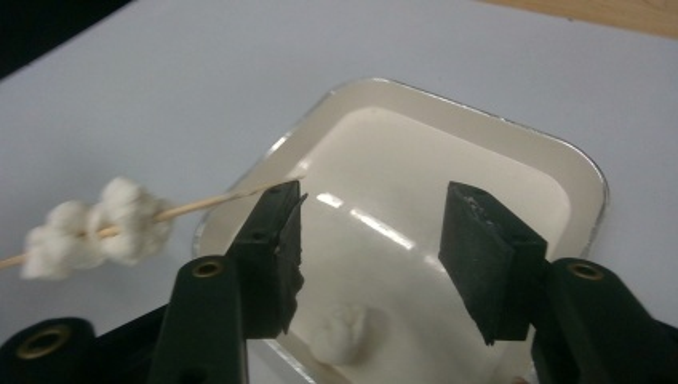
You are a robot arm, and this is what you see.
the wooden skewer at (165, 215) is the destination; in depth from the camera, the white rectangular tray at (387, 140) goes closer
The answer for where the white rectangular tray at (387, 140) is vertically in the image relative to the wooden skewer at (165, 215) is up.
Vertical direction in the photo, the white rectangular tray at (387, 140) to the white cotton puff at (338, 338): down.
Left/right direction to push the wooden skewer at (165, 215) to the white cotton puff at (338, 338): right.
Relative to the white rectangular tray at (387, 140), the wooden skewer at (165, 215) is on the left in the image.
